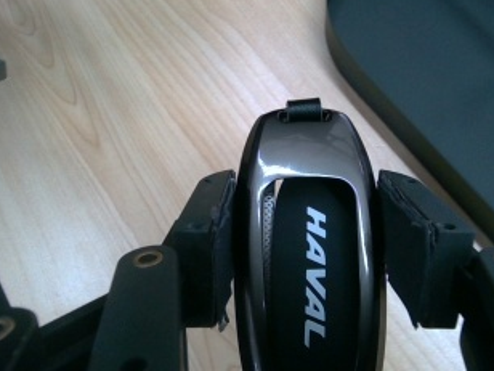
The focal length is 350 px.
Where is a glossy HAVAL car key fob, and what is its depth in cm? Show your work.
Pixel: (308, 280)
Endpoints: (234, 234), (371, 234)
Size in pixels = 371 - 234 = 137 px
True size ≈ 3.3 cm
Distance from the camera = focal length · true size / size in pixels = 350 · 3.3 / 137 = 8.4 cm
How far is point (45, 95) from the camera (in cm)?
25.6
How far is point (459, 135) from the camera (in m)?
0.221
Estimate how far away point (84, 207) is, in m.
0.232
